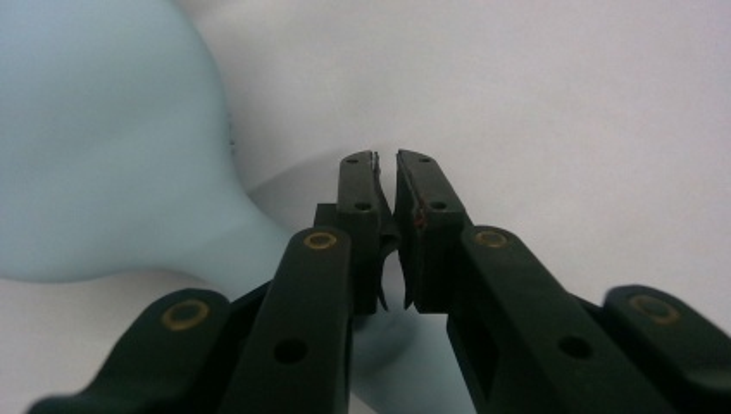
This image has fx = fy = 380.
Q1. Camera-to-point at (635, 290) range? Use cm. Just the number.
A1. 6.2

Q2. what depth is the point at (261, 190) at
Use cm. Just the number.
A2. 11.4

Q3. From this vantage point, how far off is the point at (193, 21)? Use cm. Just the number.
A3. 11.4

Q4. Could you estimate how far the point at (602, 49) is from the camera? Use cm. Just the number.
A4. 12.3

Q5. Is the point at (378, 133) further back in the scene than the point at (495, 283)? Write 1 for yes and 0 for no.
A5. 1

Q6. How far is the point at (106, 188) from where the picture was taken? Use cm. Just the number.
A6. 8.0

